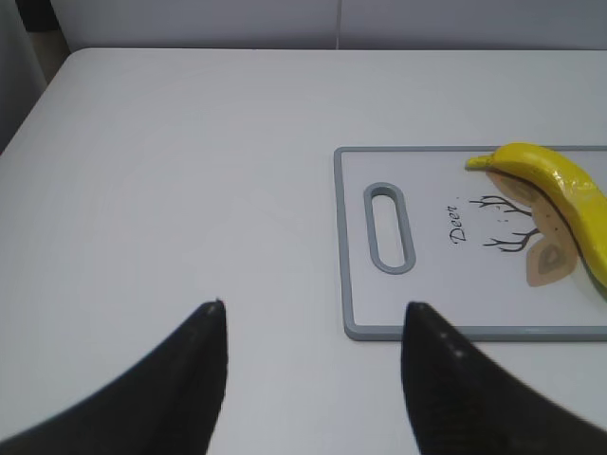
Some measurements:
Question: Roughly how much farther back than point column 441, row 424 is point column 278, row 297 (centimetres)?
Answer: 30.6 cm

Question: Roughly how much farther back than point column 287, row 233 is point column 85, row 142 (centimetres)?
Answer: 9.3 cm

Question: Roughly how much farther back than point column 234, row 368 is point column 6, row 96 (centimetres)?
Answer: 27.5 cm

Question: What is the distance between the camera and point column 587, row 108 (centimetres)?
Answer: 55.9 cm

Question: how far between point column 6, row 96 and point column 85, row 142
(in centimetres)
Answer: 19.6 cm

